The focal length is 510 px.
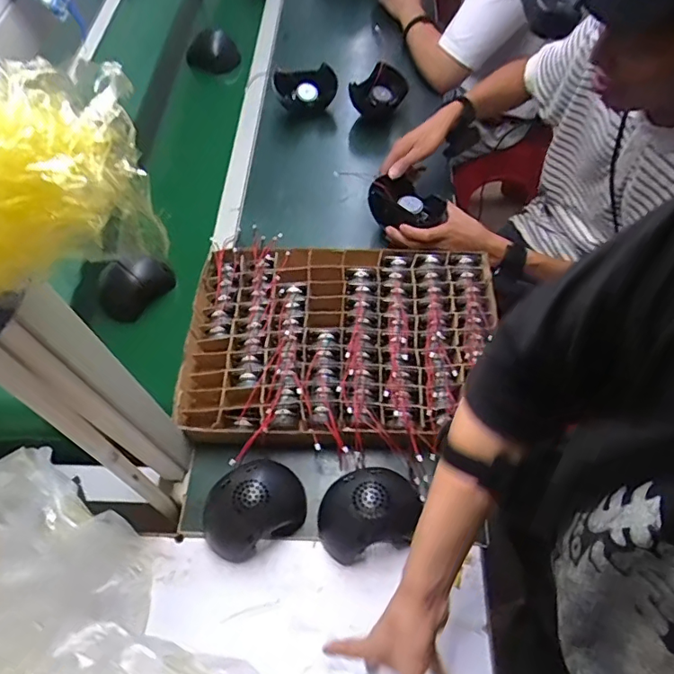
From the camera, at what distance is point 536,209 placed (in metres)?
1.061

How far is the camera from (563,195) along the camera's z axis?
970 millimetres

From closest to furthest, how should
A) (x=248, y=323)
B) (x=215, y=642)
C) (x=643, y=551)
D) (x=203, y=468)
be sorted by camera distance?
(x=643, y=551) → (x=215, y=642) → (x=203, y=468) → (x=248, y=323)

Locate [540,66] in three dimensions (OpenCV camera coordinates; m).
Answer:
(0.368, -0.490, 0.918)

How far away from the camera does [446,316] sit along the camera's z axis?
2.488 feet

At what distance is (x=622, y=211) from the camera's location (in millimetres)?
820

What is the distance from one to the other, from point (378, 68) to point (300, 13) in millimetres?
416

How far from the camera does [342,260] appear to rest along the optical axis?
80.9cm

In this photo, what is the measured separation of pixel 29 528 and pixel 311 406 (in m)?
0.360

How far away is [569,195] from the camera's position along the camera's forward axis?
3.147 feet

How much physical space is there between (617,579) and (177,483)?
54.4 centimetres

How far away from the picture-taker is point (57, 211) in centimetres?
26.2

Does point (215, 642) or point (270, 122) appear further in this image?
point (270, 122)

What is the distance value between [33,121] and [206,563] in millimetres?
548

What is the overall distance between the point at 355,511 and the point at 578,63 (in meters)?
0.784

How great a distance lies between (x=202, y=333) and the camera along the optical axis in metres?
0.767

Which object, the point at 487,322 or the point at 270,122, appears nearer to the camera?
the point at 487,322

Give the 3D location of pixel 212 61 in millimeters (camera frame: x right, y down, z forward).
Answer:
(-299, -661, 1217)

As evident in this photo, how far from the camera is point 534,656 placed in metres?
1.146

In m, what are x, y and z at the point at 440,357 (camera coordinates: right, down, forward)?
(0.148, 0.029, 0.721)

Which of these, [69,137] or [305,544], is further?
[305,544]

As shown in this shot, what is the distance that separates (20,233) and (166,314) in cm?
63.0

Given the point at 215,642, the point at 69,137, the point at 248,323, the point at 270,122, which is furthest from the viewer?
the point at 270,122
